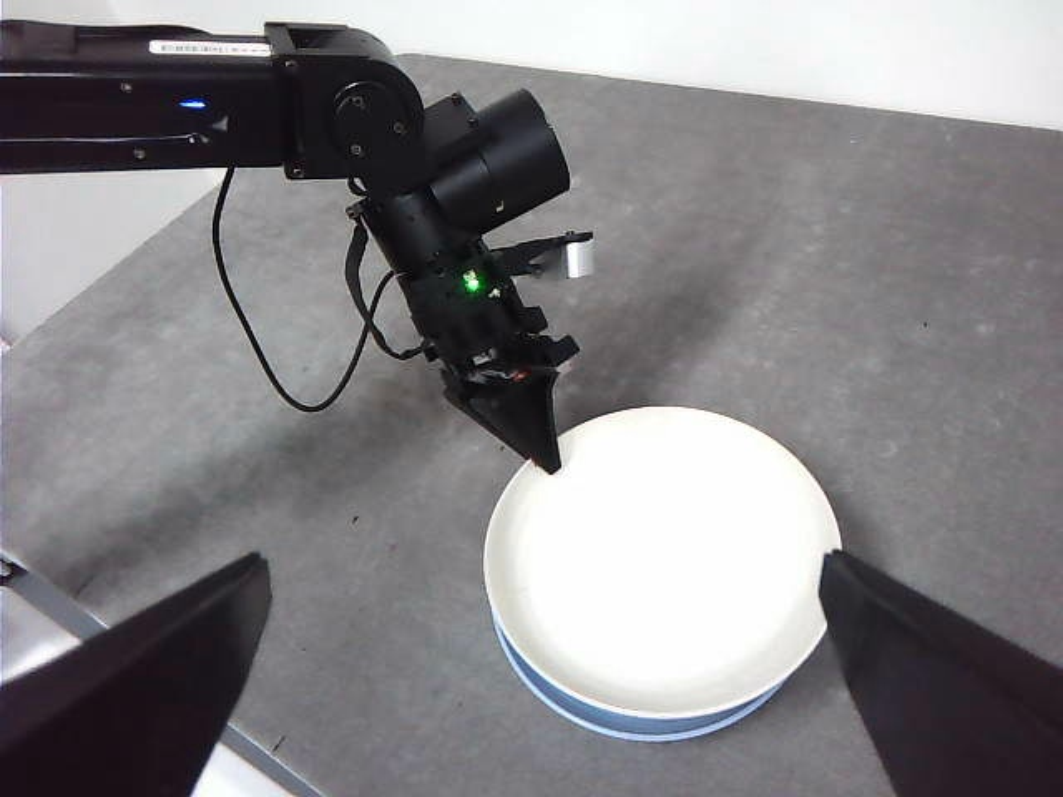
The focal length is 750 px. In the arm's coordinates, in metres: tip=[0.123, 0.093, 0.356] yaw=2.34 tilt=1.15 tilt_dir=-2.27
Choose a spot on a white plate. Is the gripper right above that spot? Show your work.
White plate: pixel (651, 572)
Where the gripper would land: below the image
Error right in the image ≈ 0.000 m
Error up in the image ≈ 0.173 m
Image right, in the arm's axes = (cos(yaw), sin(yaw)) = (cos(2.34), sin(2.34)) = (-0.696, 0.718)
Image up, in the arm's axes = (-sin(yaw), cos(yaw)) = (-0.718, -0.696)
Move = error right · image right + error up · image up = 0.000 · (-0.696, 0.718) + 0.173 · (-0.718, -0.696) = (-0.124, -0.120) m
Goal = tip + move = (0.123, 0.093) + (-0.124, -0.120) = (-0.001, -0.027) m
Distance to move = √((-0.124)² + (-0.120)²) = 0.173 m
Lined up (within 0.02 m)? 0.173 ≥ 0.02, so no
